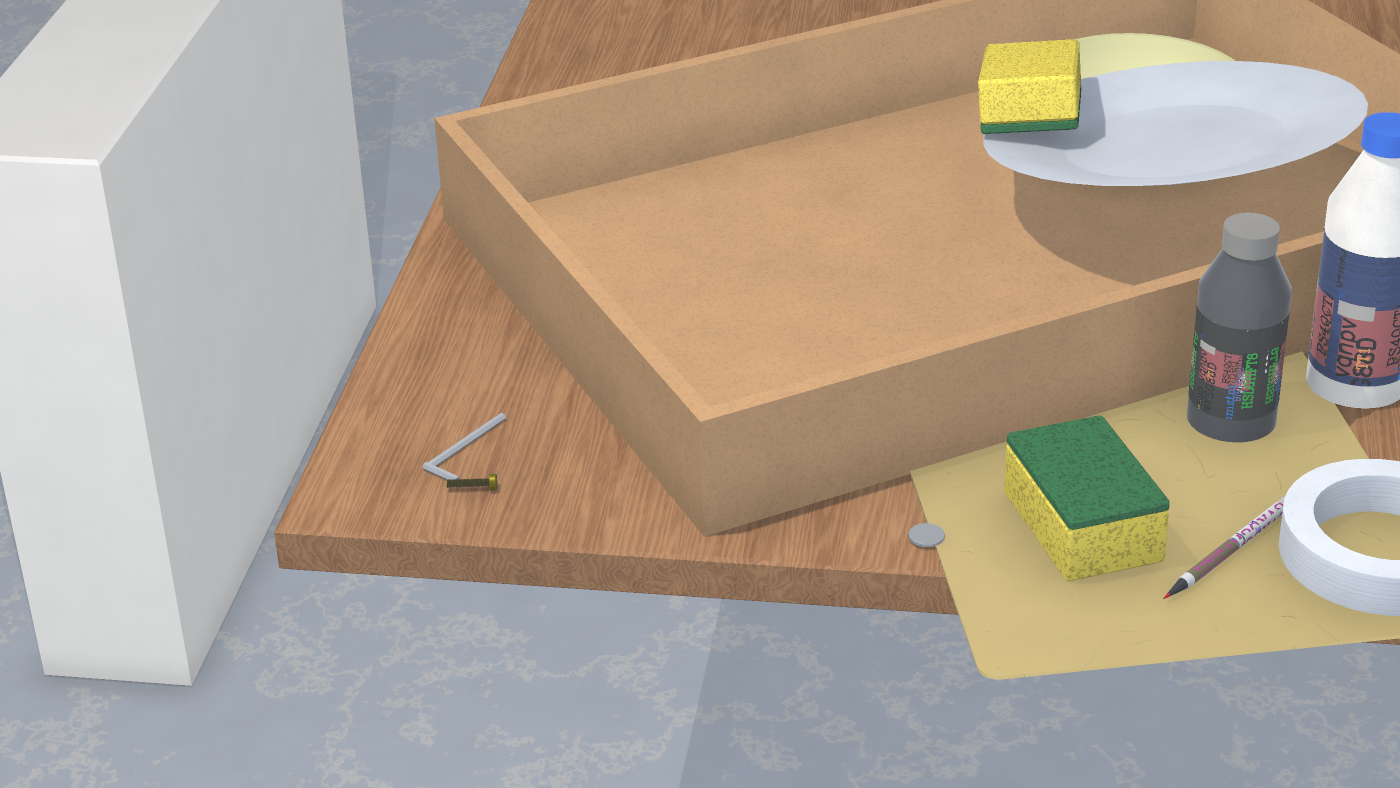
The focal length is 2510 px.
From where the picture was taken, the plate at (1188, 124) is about 5.3 ft away.
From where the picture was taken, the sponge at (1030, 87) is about 5.2 ft away.
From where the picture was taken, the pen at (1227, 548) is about 4.4 ft away.
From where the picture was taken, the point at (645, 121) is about 5.5 ft away.
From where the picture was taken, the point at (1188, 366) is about 4.8 ft away.
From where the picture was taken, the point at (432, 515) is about 4.6 ft away.
